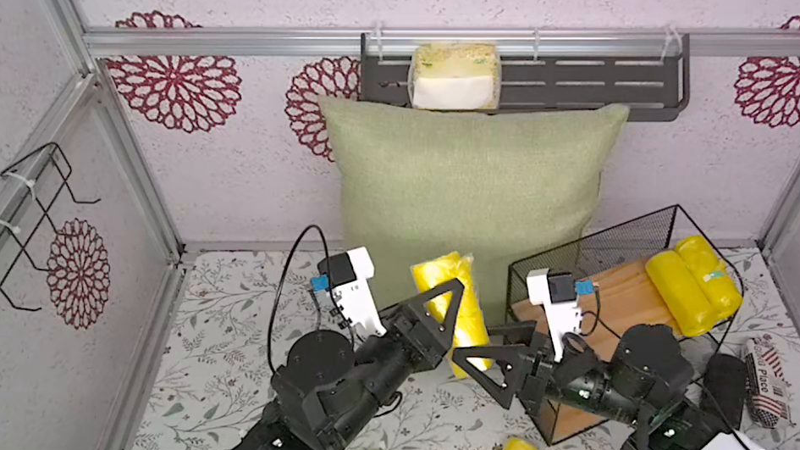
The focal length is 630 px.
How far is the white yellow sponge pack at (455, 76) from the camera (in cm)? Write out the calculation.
Actual size ≈ 13.0 cm
Opposite edges: (411, 76), (499, 76)
Size in the image = 499 − 411 = 88 px
Distance from the camera = focal length × actual size / size in the image = 630 × 13.0 / 88 = 93.1 cm
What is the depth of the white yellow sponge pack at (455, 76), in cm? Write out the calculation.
Actual size ≈ 9.7 cm
Opposite edges: (455, 43), (455, 109)
Size in the image = 109 − 43 = 66 px
Distance from the camera = focal length × actual size / size in the image = 630 × 9.7 / 66 = 92.6 cm
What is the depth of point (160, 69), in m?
0.993
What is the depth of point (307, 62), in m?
0.990
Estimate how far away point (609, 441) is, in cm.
97.5
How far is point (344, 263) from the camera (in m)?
0.623
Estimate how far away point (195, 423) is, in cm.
99.5
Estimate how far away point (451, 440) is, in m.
0.976
